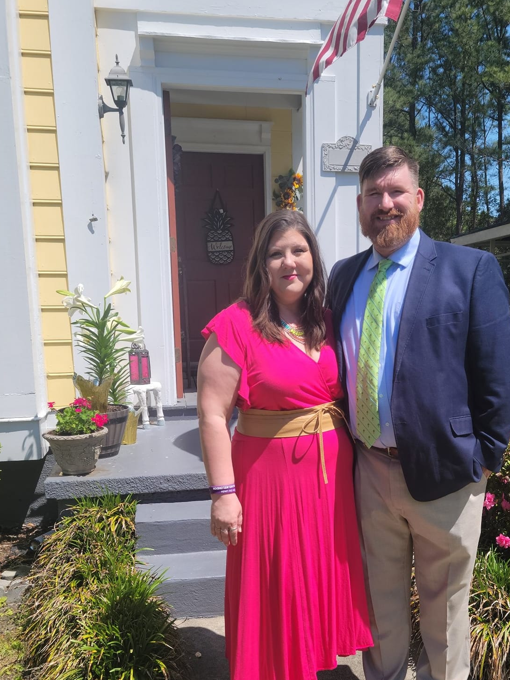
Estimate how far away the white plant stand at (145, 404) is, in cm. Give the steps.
Edges: (140, 384), (146, 428)
Physical size ≈ 34.2 cm
Size in the image = √((146 − 140)² + (428 − 384)²) = 44 px
Focal length ≈ 640 px
Depth = focal length × physical size / size in the image = 640 × 34.2 / 44 = 497.5 cm
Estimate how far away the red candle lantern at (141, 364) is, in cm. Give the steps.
Edges: (138, 344), (140, 385)
Physical size ≈ 31.0 cm
Size in the image = √((140 − 138)² + (385 − 344)²) = 41 px
Depth = focal length × physical size / size in the image = 640 × 31.0 / 41 = 483.9 cm
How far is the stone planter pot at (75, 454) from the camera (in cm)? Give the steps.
Edges: (43, 434), (107, 434)
Physical size ≈ 36.7 cm
Size in the image = 107 − 43 = 64 px
Depth = focal length × physical size / size in the image = 640 × 36.7 / 64 = 367.0 cm
